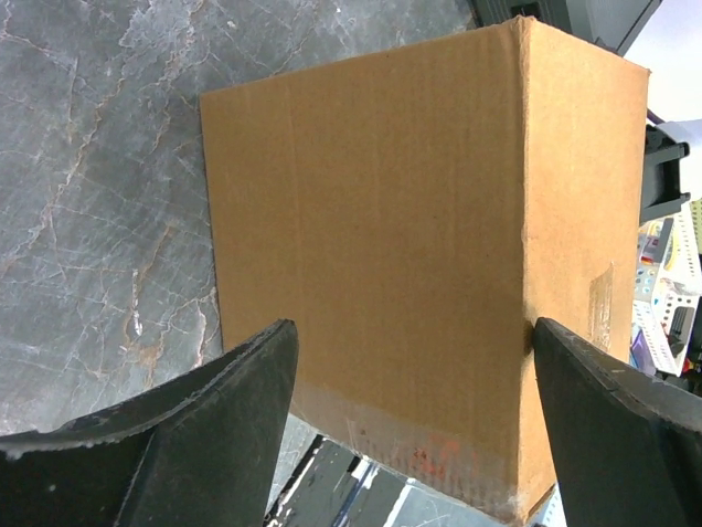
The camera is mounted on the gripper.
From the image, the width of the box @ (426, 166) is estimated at 20.9 centimetres.
